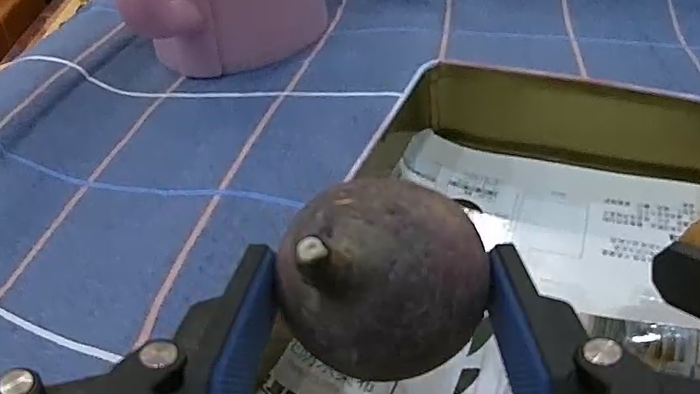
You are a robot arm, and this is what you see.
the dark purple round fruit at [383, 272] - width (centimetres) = 5
